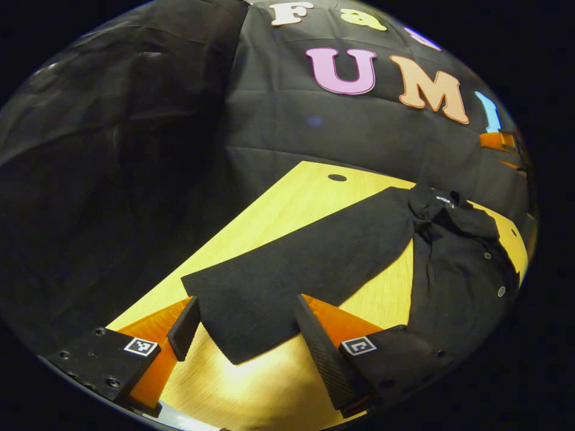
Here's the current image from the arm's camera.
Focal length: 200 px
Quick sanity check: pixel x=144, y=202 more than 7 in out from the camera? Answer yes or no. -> yes
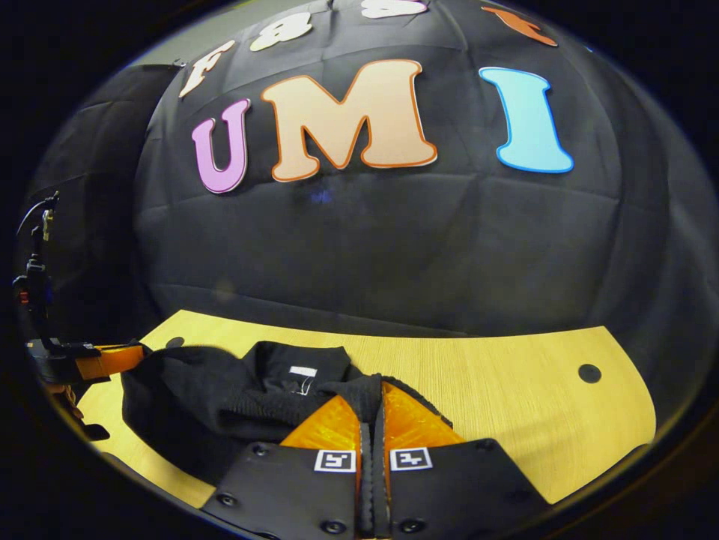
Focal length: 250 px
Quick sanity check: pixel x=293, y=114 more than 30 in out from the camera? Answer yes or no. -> no
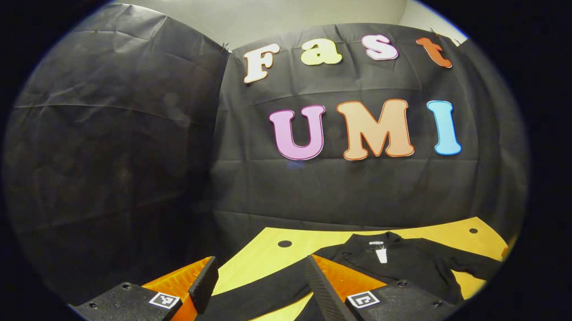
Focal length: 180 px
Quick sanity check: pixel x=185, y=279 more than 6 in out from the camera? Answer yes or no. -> no
